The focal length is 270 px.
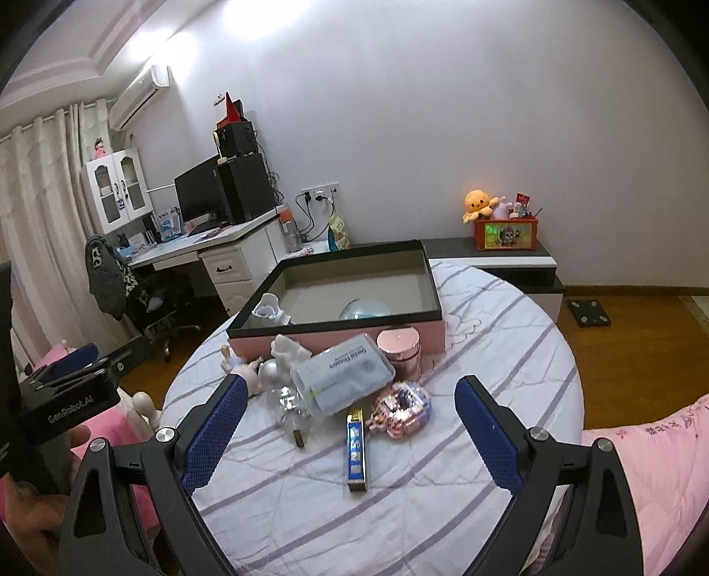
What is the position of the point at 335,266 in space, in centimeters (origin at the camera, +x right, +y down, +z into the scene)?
(-2.6, -7.3, 52.5)

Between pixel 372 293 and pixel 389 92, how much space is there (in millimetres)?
1282

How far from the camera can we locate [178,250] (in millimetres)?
1374

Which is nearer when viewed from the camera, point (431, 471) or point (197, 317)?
point (431, 471)

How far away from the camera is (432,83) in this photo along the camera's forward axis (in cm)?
101.4

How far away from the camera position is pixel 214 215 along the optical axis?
1.710 metres

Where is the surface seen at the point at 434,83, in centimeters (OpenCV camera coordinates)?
(44.4, -113.6, 100.9)

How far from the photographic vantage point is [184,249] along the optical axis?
135.6cm

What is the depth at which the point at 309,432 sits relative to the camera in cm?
25.1

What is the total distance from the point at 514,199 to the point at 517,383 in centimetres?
138.4

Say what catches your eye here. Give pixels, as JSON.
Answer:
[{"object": "pink box", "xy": [337, 338]}]

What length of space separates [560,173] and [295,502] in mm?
1718

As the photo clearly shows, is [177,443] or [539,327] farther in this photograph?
[539,327]

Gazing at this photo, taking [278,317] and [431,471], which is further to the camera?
[278,317]

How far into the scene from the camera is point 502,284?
39.3 centimetres

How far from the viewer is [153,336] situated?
70.27 inches

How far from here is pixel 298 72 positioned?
1.139 metres

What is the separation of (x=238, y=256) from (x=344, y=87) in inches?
43.02
